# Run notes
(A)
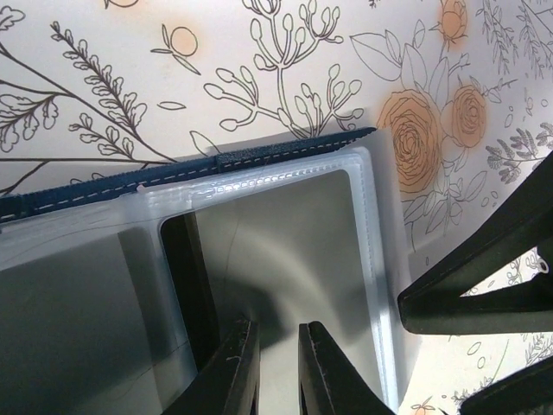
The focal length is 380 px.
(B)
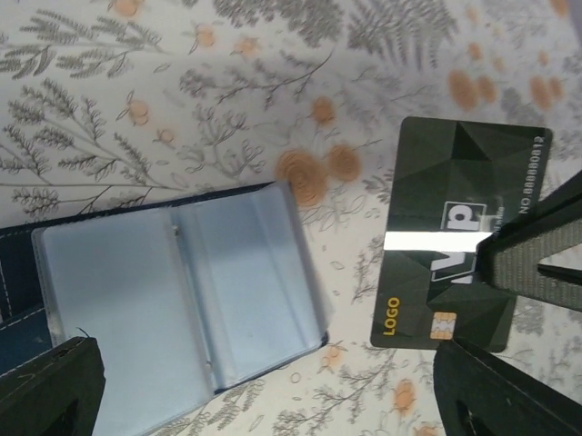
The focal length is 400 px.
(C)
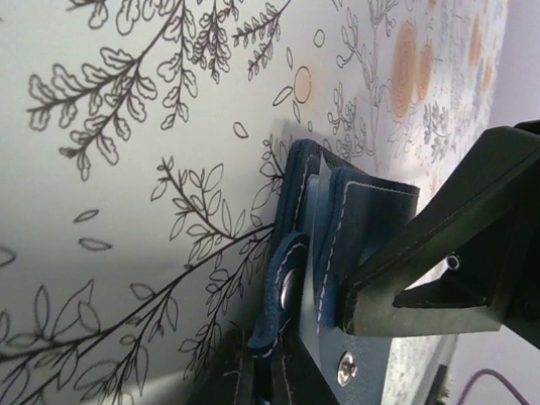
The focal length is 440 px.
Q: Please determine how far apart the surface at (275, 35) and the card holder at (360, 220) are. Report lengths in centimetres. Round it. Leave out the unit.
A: 5
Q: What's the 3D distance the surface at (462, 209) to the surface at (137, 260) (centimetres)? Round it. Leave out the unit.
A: 9
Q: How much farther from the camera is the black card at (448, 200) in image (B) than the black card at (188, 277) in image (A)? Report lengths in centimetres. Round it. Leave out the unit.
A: 5
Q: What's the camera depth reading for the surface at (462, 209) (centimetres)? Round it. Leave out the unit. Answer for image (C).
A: 11
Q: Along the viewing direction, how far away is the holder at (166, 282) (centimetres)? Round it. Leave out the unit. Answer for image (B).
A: 18
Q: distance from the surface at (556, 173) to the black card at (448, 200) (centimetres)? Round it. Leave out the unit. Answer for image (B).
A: 39
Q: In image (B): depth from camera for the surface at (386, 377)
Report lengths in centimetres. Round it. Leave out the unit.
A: 27
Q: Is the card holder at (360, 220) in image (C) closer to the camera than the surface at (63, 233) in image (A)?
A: No
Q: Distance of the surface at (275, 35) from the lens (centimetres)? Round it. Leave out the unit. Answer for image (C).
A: 9
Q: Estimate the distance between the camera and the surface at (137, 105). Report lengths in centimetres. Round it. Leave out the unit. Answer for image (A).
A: 8
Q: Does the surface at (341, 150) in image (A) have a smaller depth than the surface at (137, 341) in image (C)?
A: No
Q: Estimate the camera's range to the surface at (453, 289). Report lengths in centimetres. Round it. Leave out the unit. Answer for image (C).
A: 14
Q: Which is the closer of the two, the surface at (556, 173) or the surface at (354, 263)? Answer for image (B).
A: surface at (354, 263)
